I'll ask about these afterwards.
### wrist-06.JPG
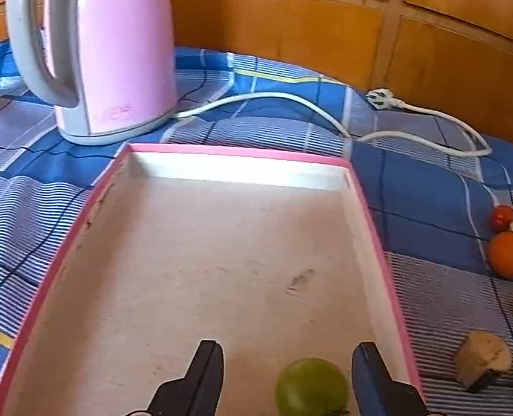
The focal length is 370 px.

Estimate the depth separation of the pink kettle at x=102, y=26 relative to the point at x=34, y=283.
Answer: About 81mm.
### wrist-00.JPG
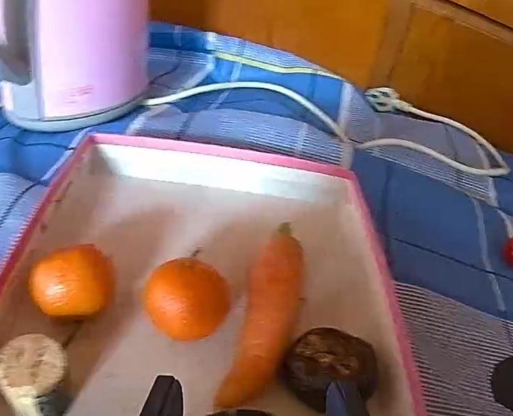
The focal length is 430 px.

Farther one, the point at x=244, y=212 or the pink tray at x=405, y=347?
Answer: The point at x=244, y=212.
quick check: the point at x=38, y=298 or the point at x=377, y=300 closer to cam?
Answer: The point at x=38, y=298.
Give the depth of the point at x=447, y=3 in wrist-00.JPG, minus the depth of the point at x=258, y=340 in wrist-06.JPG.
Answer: 252mm.
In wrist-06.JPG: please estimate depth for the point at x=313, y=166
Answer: About 294mm.
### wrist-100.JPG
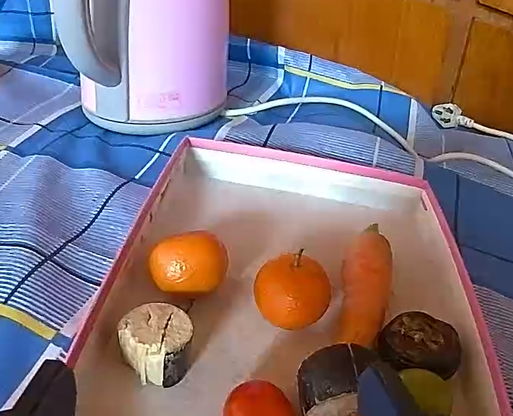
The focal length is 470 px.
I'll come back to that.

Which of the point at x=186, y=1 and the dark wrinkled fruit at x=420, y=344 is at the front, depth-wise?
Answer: The dark wrinkled fruit at x=420, y=344.
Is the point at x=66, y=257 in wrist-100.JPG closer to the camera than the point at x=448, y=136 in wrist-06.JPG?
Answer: Yes.
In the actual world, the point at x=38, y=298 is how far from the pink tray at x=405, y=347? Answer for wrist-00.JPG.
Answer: About 166mm.
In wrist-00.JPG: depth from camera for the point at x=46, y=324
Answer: About 181mm.
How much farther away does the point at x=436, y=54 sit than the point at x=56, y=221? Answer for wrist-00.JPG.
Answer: About 250mm.
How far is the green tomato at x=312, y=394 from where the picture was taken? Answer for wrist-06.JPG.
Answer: About 137mm.
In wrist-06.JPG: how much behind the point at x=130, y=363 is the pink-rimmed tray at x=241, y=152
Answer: About 127mm.
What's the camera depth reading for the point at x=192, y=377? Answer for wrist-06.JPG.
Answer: About 92mm.
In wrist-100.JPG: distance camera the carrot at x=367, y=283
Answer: About 239mm.
